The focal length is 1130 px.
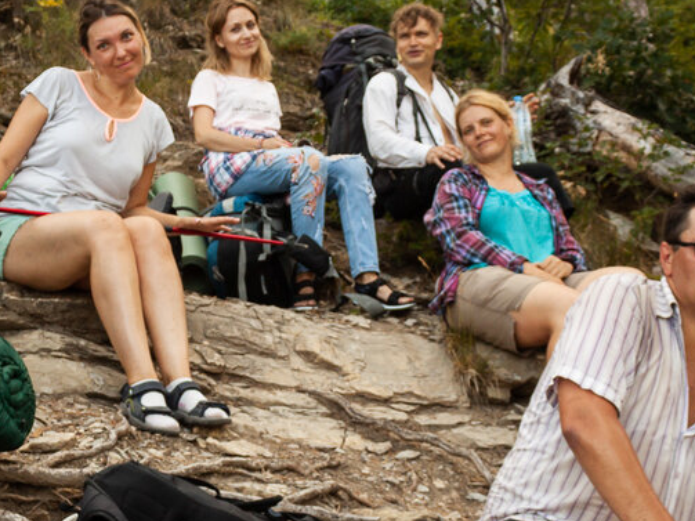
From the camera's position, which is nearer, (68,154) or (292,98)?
(68,154)

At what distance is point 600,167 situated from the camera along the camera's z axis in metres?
8.03

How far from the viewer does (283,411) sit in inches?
205

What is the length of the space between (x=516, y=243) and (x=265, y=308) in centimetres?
136

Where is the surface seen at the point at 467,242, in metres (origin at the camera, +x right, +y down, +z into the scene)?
(0.61, -0.08, 5.90)

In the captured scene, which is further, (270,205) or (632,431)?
(270,205)

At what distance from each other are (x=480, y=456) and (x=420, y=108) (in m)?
2.54

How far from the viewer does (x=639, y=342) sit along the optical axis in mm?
3606

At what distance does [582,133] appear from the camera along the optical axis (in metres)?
8.18

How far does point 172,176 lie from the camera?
6.92 meters

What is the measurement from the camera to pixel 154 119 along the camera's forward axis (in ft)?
18.9

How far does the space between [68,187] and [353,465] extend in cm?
193

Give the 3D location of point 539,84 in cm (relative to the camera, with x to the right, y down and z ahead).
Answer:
(152, -138, 935)

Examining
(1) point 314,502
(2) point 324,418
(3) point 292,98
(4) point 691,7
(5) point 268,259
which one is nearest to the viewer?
(1) point 314,502

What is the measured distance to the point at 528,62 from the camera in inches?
374

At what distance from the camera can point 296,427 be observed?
16.6ft

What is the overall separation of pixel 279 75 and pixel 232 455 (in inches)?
261

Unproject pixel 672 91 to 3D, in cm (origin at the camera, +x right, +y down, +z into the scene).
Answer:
(248, -127, 909)

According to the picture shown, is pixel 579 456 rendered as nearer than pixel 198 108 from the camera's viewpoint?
Yes

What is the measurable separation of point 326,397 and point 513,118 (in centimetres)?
213

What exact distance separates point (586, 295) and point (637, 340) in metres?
0.21

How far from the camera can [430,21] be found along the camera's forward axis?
7.16m

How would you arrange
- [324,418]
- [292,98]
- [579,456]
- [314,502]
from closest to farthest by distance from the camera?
[579,456], [314,502], [324,418], [292,98]
